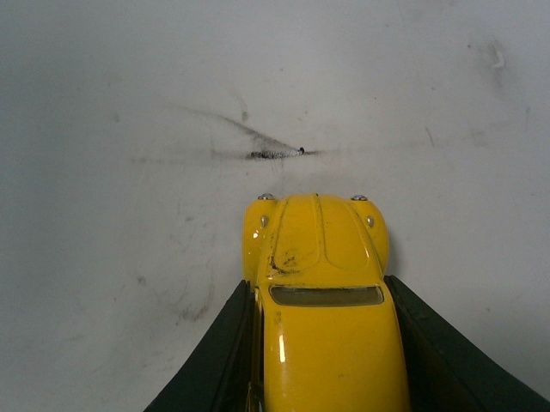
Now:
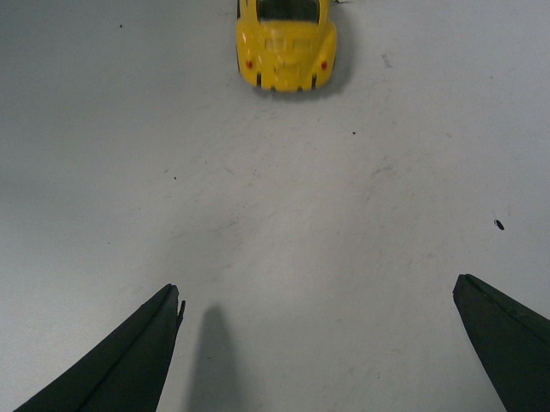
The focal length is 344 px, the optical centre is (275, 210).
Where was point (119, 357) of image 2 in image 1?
on the gripper
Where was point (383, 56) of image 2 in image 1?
hidden
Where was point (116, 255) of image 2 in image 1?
out of view
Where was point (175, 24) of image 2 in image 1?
[68, 175]
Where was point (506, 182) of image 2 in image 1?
out of view
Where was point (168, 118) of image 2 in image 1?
[16, 358]
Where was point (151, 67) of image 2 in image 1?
[15, 255]
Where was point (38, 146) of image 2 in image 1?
out of view
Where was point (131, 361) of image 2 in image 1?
on the gripper
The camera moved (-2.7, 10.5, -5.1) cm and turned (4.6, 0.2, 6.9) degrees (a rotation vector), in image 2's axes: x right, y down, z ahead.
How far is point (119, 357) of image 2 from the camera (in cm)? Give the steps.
Match in image 1: it moves with the camera, so can't triangulate
Depth ~ 7.0 cm
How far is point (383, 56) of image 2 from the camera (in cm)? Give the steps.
Match in image 1: hidden, so can't triangulate
Depth ~ 17.6 cm
